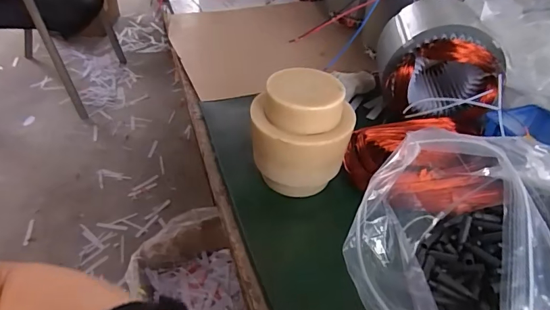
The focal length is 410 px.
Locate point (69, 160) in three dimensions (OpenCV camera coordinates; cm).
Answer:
(-89.1, 2.2, 178.6)

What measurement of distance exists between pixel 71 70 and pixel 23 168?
0.856 m

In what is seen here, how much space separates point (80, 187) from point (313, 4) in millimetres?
1143

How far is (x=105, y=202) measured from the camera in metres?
1.593

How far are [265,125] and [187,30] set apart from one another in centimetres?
54.5

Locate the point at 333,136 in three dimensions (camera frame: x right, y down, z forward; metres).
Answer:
(0.061, -0.019, 0.431)

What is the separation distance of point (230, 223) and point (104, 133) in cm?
166.5

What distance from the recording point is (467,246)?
0.412 metres

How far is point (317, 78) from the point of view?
1.518 ft

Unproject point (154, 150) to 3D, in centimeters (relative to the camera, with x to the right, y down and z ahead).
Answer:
(-53.1, -1.9, 181.6)

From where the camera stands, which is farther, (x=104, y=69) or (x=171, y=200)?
(x=104, y=69)

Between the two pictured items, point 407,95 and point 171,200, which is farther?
point 171,200

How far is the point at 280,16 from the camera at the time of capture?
0.987m

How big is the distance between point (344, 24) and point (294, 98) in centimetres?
58.2

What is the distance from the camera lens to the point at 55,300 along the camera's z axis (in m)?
0.252

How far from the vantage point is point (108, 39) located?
2.662 meters

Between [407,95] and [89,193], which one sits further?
[89,193]

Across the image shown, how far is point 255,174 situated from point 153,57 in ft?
7.414

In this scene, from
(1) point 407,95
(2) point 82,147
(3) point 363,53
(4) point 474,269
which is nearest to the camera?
(4) point 474,269

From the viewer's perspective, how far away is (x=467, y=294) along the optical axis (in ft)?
1.260

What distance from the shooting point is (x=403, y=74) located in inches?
21.82

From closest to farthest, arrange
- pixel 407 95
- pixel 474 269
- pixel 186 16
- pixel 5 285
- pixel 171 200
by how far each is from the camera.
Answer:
pixel 5 285 < pixel 474 269 < pixel 407 95 < pixel 186 16 < pixel 171 200

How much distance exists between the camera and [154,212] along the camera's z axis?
60.86 inches
